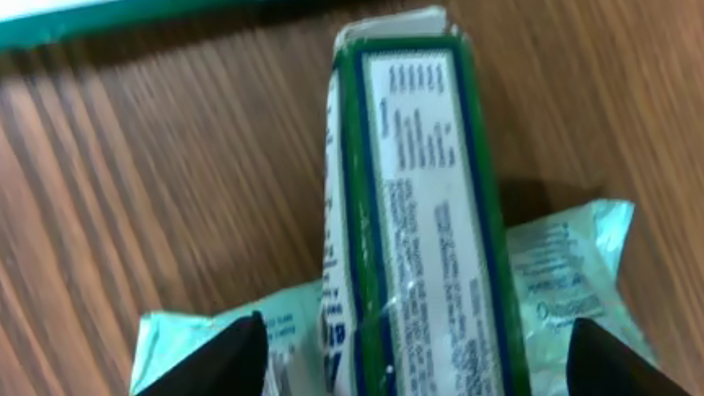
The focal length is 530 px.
wrist-cam fingertip alignment to the small green-and-white packet:
Left by 0.0 cm; up by 1.9 cm.
forward fingertip travel left to the small green-and-white packet:
0.6 cm.
